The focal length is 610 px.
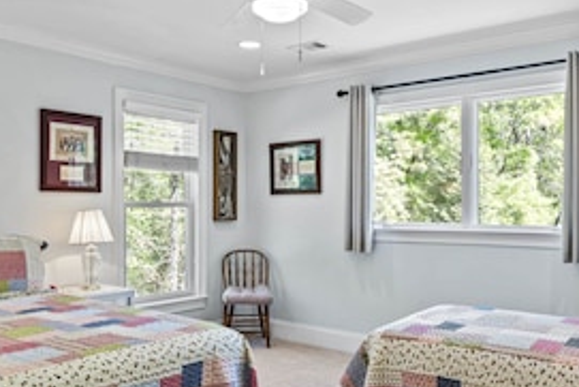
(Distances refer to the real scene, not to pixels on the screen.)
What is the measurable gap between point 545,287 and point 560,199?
0.61m

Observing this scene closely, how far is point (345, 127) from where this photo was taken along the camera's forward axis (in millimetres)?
5296

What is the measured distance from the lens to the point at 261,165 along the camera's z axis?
19.4ft

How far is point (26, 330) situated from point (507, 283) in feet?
10.5

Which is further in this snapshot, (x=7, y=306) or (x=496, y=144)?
(x=496, y=144)

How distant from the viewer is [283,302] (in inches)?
226

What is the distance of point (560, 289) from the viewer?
13.5 feet

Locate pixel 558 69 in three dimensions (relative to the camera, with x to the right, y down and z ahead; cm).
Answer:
(184, -84, 418)

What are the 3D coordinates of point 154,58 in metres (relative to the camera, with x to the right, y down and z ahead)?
(-1.10, -1.10, 5.07)

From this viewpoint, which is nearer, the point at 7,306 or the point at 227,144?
the point at 7,306

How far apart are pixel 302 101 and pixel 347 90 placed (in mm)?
540

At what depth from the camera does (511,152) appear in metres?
4.45

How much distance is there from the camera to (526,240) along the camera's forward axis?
4277mm

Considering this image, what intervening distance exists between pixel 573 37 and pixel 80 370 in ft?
12.1

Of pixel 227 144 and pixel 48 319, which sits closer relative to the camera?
pixel 48 319

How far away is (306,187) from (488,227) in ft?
5.64

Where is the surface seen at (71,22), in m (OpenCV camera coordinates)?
(-1.45, -1.13, 4.12)

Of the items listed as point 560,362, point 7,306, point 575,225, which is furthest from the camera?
point 575,225

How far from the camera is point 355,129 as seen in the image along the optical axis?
508 centimetres

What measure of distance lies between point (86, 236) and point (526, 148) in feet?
10.6

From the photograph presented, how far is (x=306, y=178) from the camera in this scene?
5.56 metres

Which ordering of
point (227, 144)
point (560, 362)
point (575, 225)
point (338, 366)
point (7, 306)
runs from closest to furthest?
1. point (560, 362)
2. point (7, 306)
3. point (575, 225)
4. point (338, 366)
5. point (227, 144)

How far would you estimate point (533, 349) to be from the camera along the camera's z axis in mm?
2682
